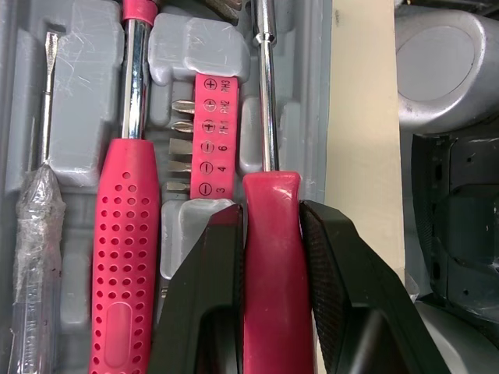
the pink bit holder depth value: 120 mm.
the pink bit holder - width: 17 mm.
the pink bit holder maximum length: 49 mm.
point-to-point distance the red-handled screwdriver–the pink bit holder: 58 mm.
